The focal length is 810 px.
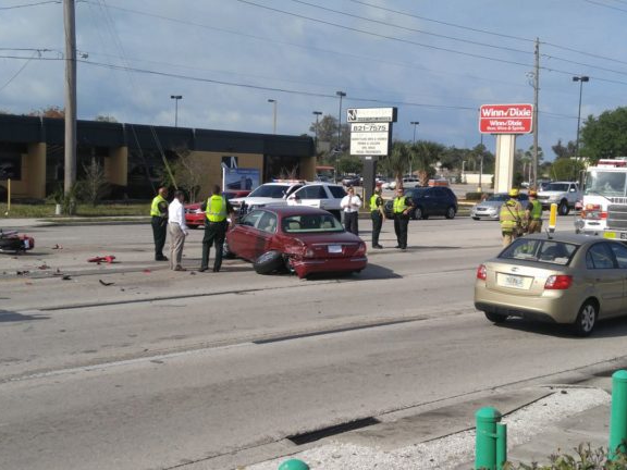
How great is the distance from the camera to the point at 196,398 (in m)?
7.57

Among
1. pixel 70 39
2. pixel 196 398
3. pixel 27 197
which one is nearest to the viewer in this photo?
pixel 196 398

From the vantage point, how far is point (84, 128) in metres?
47.2

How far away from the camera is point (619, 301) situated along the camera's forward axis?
1214 centimetres

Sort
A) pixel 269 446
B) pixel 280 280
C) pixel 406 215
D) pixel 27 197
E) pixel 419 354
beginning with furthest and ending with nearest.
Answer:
1. pixel 27 197
2. pixel 406 215
3. pixel 280 280
4. pixel 419 354
5. pixel 269 446

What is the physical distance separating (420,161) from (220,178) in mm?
18595

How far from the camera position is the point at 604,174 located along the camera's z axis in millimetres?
23403

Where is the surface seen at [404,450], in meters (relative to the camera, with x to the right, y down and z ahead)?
(0.70, 1.67, 6.30)

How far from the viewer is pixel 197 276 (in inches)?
642

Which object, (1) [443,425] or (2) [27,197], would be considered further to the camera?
(2) [27,197]

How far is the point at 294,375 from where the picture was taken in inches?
338

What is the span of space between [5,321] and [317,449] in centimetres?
639

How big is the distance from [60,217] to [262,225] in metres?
19.6

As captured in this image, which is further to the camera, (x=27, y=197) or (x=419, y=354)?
(x=27, y=197)

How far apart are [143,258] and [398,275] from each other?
615cm

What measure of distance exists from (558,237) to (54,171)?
4024 centimetres

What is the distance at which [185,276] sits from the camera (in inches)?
642

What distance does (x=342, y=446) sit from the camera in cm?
638

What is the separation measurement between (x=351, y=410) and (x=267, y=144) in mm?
50722

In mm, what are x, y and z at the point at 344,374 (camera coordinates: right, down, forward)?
(330, 1498, 8724)

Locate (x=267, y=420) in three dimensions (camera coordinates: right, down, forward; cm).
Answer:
(-40, 161, 702)

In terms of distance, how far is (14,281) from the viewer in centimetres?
1500
